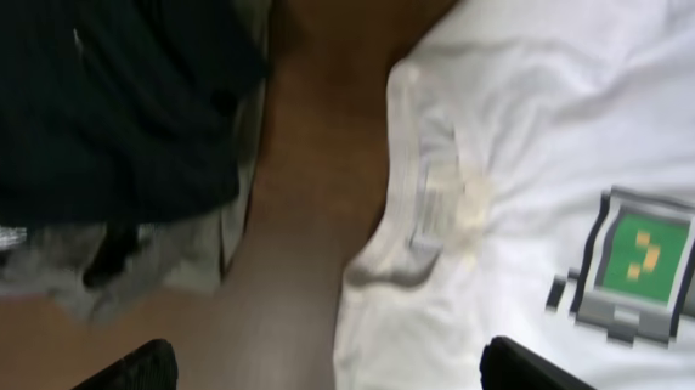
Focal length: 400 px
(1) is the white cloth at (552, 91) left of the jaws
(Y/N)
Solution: N
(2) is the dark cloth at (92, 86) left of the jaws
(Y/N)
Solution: Y
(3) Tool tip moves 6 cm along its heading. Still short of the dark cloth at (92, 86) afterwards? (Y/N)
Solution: Y
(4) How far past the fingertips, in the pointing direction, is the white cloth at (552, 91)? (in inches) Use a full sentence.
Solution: For the fingertips to be even with the white cloth at (552, 91), the arm must advance 9.1 in.
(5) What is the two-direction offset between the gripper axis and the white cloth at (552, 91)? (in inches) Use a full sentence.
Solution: To line the gripper up with the white cloth at (552, 91) in its own frame, it should move 6.5 in to the right and 1.2 in up.
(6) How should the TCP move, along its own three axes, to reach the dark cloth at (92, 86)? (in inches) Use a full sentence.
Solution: The TCP reaches the dark cloth at (92, 86) after a tool-frame translation of 4.7 in to the left, 1.8 in up and 5.3 in forward.
